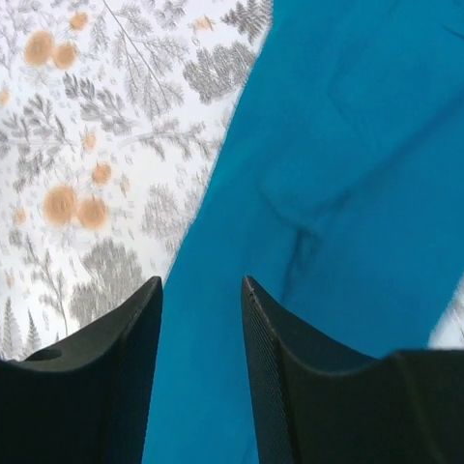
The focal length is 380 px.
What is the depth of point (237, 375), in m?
0.29
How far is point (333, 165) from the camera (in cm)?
28.0
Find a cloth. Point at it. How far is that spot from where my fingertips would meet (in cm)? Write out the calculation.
Where the fingertips would meet: pixel (200, 285), depth ≈ 14.9 cm
Cloth: pixel (363, 163), depth ≈ 27.3 cm
Ahead = object depth − fingertip depth = 27.3 − 14.9 = 12.4 cm
Right of the fingertips ≈ 11.7 cm
Down from the fingertips ≈ -7.2 cm
Straight-line distance = √(ahead² + right² + down²) = √(12.4² + 11.7² + (-7.2)²) = 18.5 cm
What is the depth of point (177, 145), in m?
0.34
